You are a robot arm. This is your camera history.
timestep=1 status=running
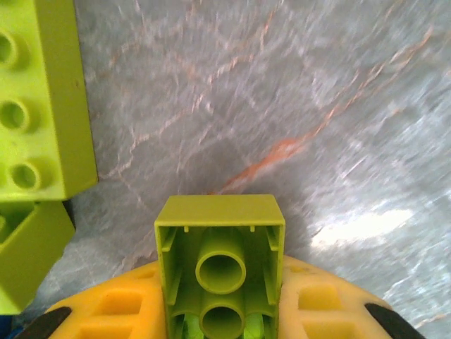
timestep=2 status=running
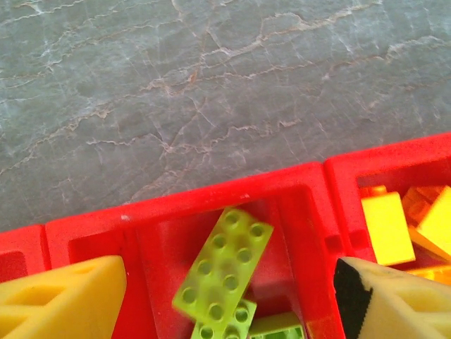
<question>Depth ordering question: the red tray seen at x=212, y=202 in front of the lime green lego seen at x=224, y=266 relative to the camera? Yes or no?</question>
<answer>Yes</answer>
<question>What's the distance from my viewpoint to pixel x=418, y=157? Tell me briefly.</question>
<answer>Measured from the camera, pixel x=418, y=157 is 11.4 centimeters away.</answer>
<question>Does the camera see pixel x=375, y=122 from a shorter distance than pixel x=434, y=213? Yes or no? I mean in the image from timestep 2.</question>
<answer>No</answer>
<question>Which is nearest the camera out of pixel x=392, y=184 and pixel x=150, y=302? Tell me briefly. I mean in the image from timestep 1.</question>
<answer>Depth-wise, of pixel x=392, y=184 and pixel x=150, y=302, the nearer is pixel x=150, y=302.</answer>
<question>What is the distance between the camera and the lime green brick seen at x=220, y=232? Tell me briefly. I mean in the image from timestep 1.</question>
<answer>In camera coordinates, the lime green brick seen at x=220, y=232 has a depth of 7.7 centimeters.</answer>
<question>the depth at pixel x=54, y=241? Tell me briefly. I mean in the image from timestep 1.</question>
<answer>Along the camera's viewing axis, pixel x=54, y=241 is 8.9 centimeters out.</answer>
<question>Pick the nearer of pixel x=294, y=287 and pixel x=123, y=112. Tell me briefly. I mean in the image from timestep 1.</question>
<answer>Comparing pixel x=294, y=287 and pixel x=123, y=112, the smaller distance from the camera belongs to pixel x=294, y=287.</answer>
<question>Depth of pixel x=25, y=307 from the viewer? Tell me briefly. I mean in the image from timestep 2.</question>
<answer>The camera sees pixel x=25, y=307 at a depth of 6.4 centimeters.</answer>
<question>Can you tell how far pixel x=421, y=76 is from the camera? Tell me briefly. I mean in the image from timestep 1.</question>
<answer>The z-distance from the camera to pixel x=421, y=76 is 8.4 centimeters.</answer>
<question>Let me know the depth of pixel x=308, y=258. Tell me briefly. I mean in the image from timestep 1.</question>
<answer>Looking through the camera, pixel x=308, y=258 is about 9.8 centimeters away.</answer>
